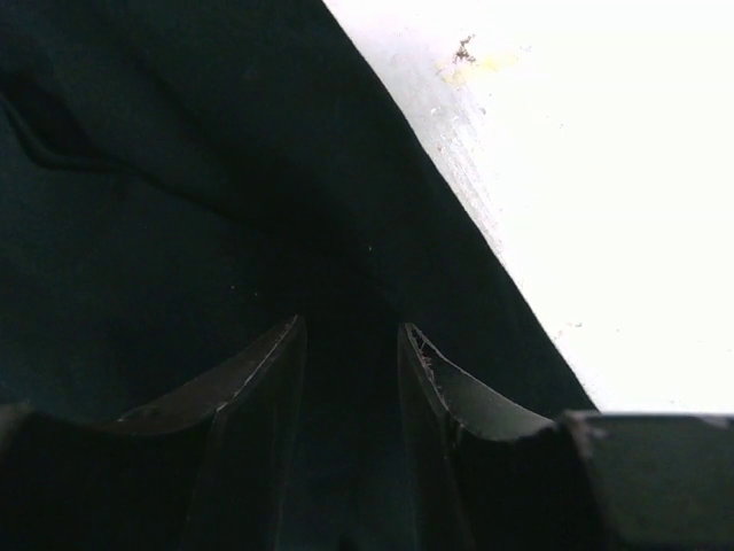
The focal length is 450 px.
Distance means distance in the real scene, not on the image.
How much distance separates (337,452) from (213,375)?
9.2 cm

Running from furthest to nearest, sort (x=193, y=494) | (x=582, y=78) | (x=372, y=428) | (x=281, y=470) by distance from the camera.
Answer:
(x=372, y=428), (x=582, y=78), (x=281, y=470), (x=193, y=494)

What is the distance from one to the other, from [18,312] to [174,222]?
2.66 inches

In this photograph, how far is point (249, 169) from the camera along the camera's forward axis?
150 millimetres

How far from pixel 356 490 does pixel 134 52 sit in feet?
0.569

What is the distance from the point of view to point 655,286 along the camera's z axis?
0.160 metres

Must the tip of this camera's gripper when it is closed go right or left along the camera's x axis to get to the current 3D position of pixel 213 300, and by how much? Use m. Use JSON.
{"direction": "left", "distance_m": 0.049}

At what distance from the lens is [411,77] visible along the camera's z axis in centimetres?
15.1

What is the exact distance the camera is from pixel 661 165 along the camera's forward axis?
0.152 m

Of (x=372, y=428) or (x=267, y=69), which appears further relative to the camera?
(x=372, y=428)

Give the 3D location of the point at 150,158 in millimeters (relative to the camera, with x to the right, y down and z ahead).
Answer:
(-72, -41, 151)

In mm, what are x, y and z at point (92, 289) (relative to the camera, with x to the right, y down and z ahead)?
(-97, 3, 159)

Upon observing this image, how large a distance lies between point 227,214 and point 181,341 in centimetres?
4.9

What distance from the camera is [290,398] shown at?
13.8 cm

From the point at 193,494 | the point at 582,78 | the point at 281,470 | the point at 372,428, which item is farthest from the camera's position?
the point at 372,428

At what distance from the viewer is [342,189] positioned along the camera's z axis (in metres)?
0.151

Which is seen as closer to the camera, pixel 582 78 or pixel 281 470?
pixel 281 470

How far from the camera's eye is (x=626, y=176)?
153mm

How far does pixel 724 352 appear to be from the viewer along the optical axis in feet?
0.537

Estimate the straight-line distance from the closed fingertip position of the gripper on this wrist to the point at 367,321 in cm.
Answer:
1.5

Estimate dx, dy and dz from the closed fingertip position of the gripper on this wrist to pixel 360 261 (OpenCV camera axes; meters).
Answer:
(0.004, -0.024, 0.008)

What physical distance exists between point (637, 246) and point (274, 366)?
131mm

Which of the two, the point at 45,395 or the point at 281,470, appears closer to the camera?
the point at 281,470

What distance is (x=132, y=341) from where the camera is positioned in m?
0.163

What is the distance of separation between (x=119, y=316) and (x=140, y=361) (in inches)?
0.71

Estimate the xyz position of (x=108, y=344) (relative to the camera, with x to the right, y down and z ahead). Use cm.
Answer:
(-9.3, 2.3, 16.3)

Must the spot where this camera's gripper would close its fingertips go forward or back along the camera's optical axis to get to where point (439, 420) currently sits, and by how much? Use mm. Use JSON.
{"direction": "back", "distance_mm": 75}
